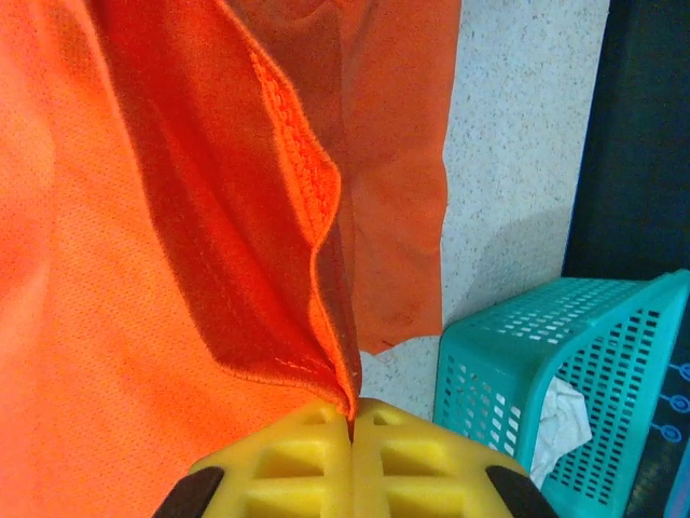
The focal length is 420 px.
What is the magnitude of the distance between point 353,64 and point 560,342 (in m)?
0.209

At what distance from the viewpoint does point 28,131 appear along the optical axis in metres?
0.149

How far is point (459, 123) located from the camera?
29.5cm

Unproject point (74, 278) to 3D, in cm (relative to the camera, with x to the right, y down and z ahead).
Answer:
(-10.2, 0.6, 15.7)

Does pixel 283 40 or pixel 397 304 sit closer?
pixel 283 40

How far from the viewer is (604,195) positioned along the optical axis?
430mm

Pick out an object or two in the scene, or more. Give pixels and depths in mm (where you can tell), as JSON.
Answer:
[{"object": "teal basket", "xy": [561, 357], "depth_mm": 250}, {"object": "orange t-shirt", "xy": [163, 271]}]

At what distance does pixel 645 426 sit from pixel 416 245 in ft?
1.148

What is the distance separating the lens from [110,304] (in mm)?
163

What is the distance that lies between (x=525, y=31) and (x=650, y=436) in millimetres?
422

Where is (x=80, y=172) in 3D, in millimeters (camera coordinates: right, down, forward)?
(-96, -33, 150)

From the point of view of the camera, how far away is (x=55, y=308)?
0.159m

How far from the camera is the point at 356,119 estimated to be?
233mm

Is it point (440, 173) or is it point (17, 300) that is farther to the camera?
point (440, 173)

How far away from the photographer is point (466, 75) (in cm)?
28.7

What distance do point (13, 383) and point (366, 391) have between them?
0.213 meters

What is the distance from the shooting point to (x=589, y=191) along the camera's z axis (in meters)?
0.440
